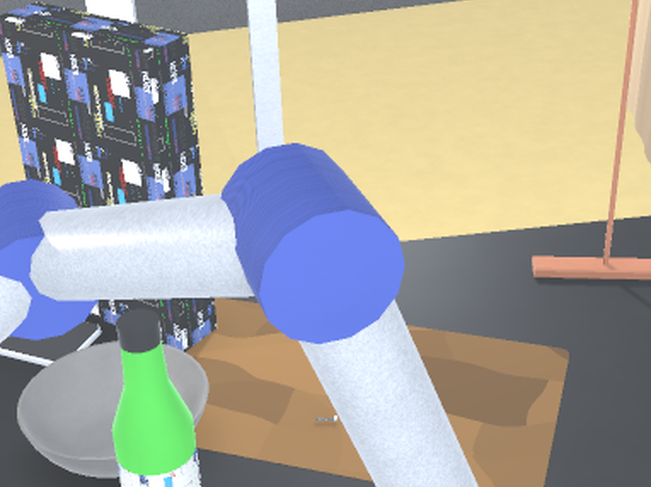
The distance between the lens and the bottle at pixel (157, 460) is 30.6in.
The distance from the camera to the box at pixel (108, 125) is 40.0in.
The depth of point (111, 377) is 40.6in.
